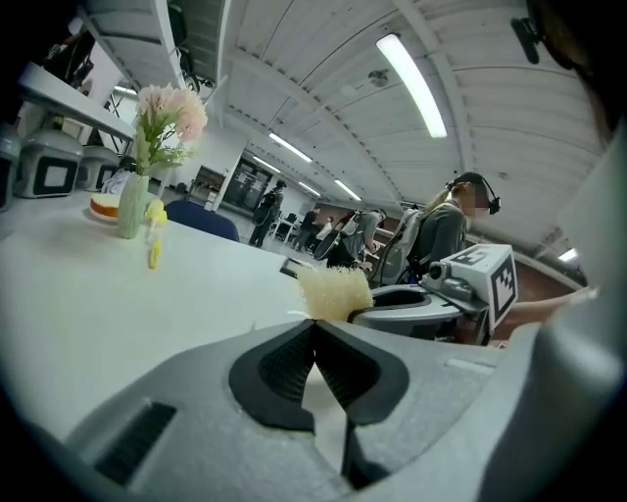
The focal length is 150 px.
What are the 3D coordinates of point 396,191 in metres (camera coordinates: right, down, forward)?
(2.298, -1.576, 3.678)

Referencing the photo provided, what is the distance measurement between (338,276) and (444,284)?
12.4 centimetres

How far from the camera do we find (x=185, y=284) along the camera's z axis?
188 millimetres

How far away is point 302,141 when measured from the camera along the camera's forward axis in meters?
3.521

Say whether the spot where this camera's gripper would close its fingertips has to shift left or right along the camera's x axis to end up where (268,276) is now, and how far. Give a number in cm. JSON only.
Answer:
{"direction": "left", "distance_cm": 12.9}

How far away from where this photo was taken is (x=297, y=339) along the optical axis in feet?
0.270

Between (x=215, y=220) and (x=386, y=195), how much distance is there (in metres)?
4.737

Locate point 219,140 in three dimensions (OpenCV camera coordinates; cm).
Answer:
(-293.3, -335.7, 355.6)

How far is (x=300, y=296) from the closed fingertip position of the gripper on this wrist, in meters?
0.256

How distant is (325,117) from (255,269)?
304.3 cm

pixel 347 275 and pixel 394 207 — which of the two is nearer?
pixel 347 275

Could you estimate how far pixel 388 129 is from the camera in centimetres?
196.7

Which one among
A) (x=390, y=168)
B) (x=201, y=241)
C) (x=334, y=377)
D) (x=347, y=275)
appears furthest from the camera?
(x=390, y=168)

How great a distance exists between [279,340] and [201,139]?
576.3 cm

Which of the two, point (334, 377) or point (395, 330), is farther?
point (395, 330)

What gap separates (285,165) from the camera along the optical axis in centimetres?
491.1

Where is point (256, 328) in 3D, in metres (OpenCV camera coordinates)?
(-0.082, 0.115, 0.187)

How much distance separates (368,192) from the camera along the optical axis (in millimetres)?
4529

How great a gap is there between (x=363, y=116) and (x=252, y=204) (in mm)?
4337

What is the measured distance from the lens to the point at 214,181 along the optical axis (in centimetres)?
385.9

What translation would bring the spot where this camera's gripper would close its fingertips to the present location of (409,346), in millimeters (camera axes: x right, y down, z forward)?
(38, -7, -55)

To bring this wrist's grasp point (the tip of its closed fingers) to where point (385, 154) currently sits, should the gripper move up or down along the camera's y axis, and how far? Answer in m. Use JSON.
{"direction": "up", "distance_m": 2.014}

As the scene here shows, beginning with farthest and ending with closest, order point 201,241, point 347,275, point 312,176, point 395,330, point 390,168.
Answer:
point 312,176 → point 390,168 → point 201,241 → point 347,275 → point 395,330

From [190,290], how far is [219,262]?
138 millimetres

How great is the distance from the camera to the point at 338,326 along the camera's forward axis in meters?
0.095

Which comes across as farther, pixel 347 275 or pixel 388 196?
pixel 388 196

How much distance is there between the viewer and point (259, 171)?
4.695 m
